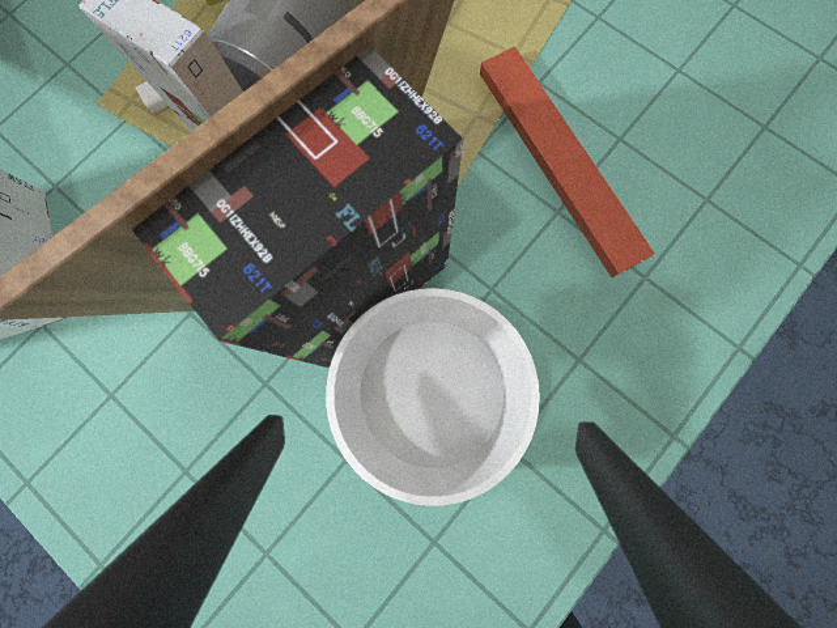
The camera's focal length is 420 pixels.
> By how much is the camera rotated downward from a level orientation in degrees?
79
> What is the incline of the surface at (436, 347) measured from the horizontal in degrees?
0
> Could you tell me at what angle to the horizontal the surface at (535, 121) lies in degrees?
0
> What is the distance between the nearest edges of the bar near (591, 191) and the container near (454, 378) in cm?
7.2
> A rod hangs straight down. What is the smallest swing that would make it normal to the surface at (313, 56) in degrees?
17
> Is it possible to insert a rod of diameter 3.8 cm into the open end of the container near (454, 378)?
yep
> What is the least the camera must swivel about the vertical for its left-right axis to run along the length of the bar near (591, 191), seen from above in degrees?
62
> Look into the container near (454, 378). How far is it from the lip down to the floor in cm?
5.0
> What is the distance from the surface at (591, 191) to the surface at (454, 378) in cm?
12.1
